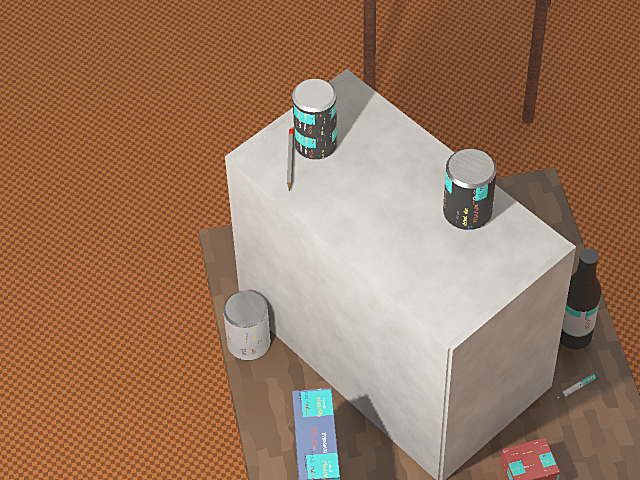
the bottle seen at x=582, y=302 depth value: 2.7 m
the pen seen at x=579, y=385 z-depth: 2.8 m
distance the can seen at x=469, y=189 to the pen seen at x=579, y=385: 0.5 m
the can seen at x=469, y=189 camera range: 2.4 m
